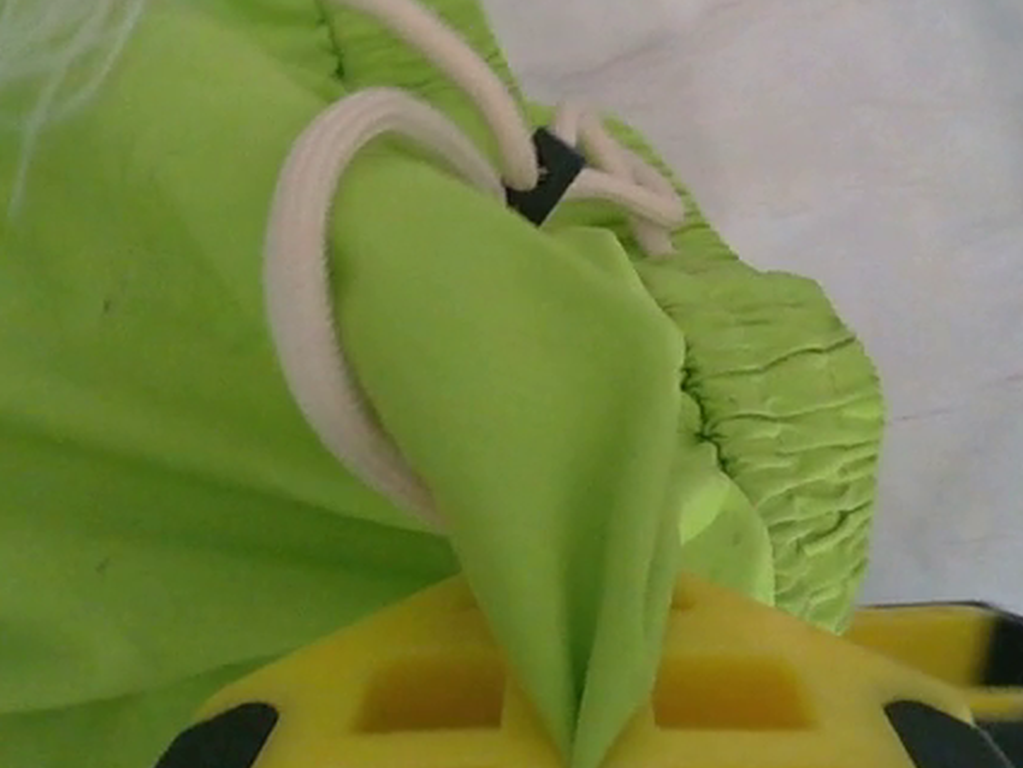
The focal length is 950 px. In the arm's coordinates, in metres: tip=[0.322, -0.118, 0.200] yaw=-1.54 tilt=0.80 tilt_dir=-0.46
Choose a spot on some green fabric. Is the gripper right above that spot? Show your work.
Green fabric: pixel (85, 516)
Spot straight below the gripper: (278, 518)
Gap right in the image: about -0.045 m
Gap up in the image: about 0.004 m
Image right, in the arm's axes = (cos(yaw), sin(yaw)) = (cos(-1.54), sin(-1.54)) = (0.031, -1.000)
Image up, in the arm's axes = (-sin(yaw), cos(yaw)) = (1.000, 0.031)
Move = gap right * image right + gap up * image up = -0.045 * (0.031, -1.000) + 0.004 * (1.000, 0.031) = (0.003, 0.045) m
Target = tip + move = (0.322, -0.118) + (0.003, 0.045) = (0.325, -0.073) m
Distance to move = sqrt(0.003^2 + 0.045^2) = 0.045 m
Lined up (within 0.02 m)? 0.045 >= 0.02, so no
